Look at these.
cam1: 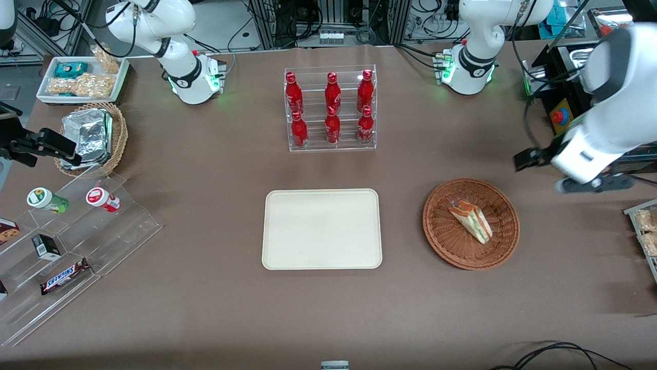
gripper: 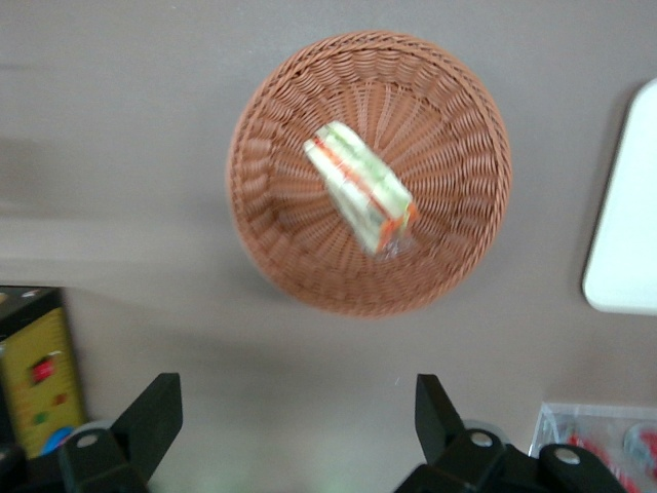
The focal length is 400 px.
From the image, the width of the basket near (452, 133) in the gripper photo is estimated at 11.3 in.
